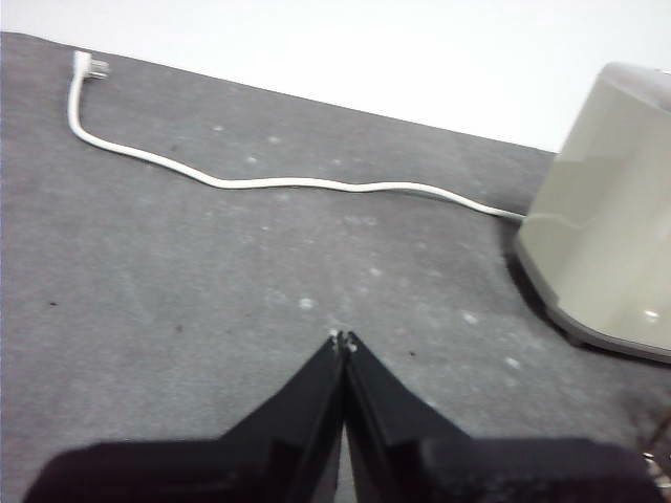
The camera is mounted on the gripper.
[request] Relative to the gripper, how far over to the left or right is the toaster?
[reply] right: 175 mm
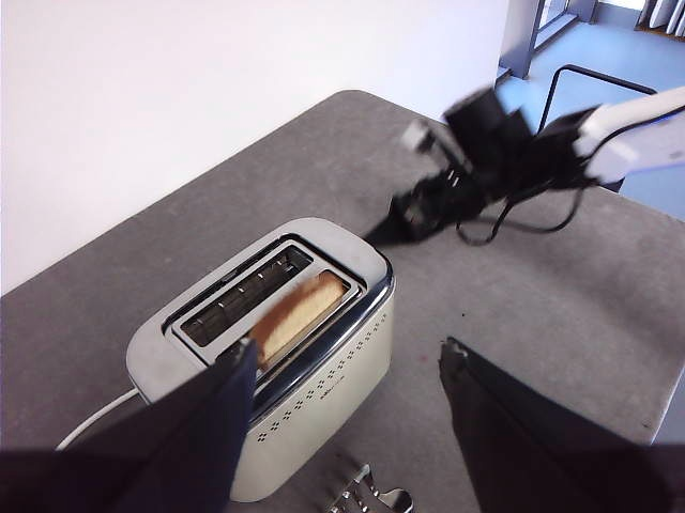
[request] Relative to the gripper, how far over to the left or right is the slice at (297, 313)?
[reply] left: 48 mm
